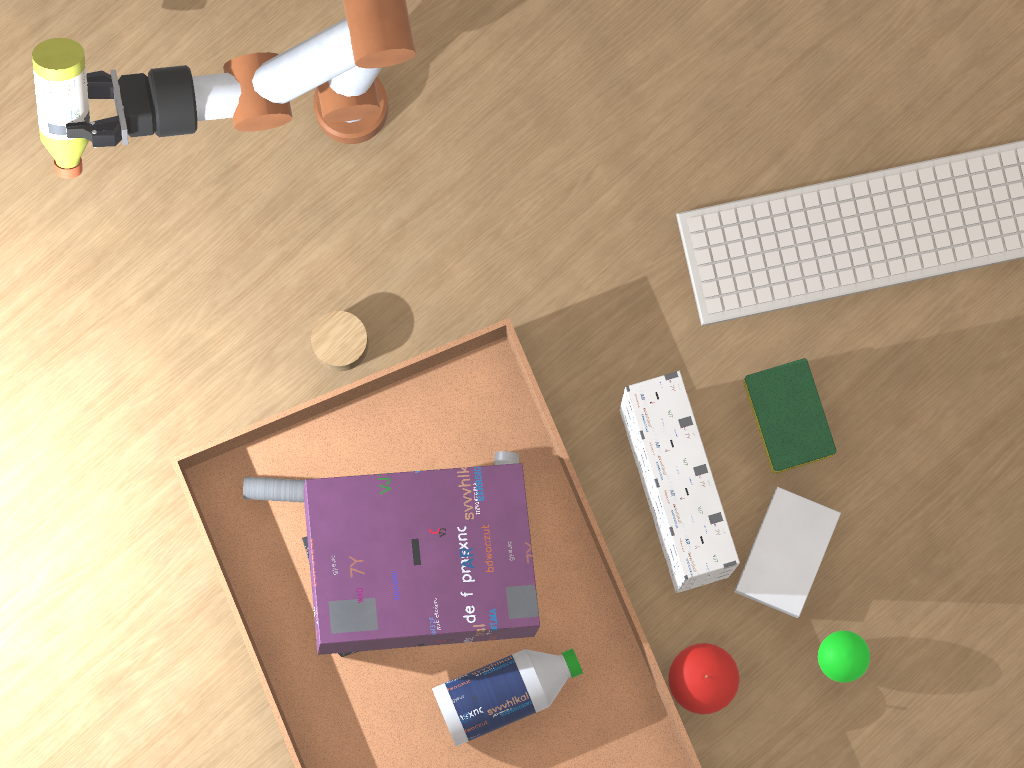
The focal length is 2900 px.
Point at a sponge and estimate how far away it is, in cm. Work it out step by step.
Location: (789, 416)
Opposite edges: (774, 367), (805, 464)
Span in the image = sqrt((805 - 774)^2 + (464 - 367)^2) = 102 px
True span ≈ 11.3 cm
Depth = focal length * true span / span in the image = 2900 * 11.3 / 102 = 321.3 cm
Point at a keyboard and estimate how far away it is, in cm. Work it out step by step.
Location: (856, 233)
Opposite edges: (849, 177), (873, 289)
Span in the image = sqrt((873 - 849)^2 + (289 - 177)^2) = 115 px
True span ≈ 12.9 cm
Depth = focal length * true span / span in the image = 2900 * 12.9 / 115 = 325.3 cm
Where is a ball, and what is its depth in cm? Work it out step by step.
Location: (843, 656)
Opposite edges: (844, 630), (844, 682)
Span in the image = 682 - 630 = 52 px
True span ≈ 5.6 cm
Depth = focal length * true span / span in the image = 2900 * 5.6 / 52 = 312.3 cm
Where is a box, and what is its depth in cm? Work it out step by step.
Location: (678, 482)
Opposite edges: (646, 380), (709, 582)
Span in the image = sqrt((709 - 646)^2 + (582 - 380)^2) = 212 px
True span ≈ 22.7 cm
Depth = focal length * true span / span in the image = 2900 * 22.7 / 212 = 310.5 cm
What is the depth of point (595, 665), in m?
3.181
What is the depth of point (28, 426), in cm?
322.6
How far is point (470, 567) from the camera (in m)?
3.076
